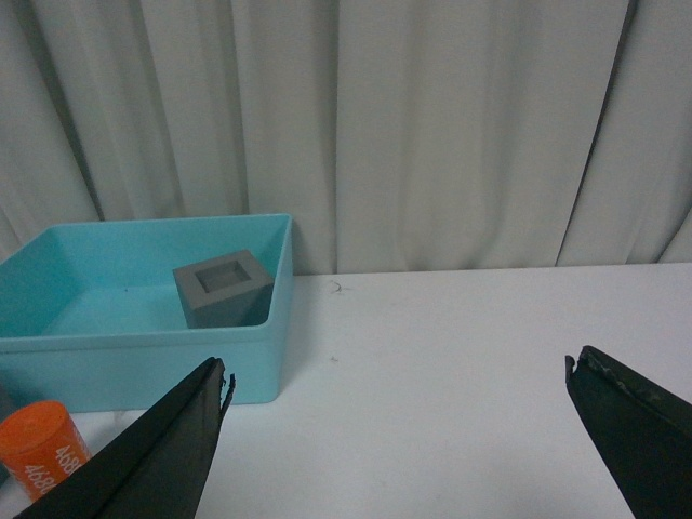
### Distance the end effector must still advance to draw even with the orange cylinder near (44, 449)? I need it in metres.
Around 0.119 m

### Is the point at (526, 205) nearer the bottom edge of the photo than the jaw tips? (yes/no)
No

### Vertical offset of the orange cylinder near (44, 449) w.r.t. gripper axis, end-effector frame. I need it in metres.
Down: 0.194 m

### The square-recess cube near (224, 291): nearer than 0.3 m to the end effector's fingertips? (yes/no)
No

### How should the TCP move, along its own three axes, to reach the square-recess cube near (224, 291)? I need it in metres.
Left: 0.136 m, down: 0.178 m, forward: 0.296 m

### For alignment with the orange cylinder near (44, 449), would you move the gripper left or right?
Left

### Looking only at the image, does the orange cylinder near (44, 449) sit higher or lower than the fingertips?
Lower

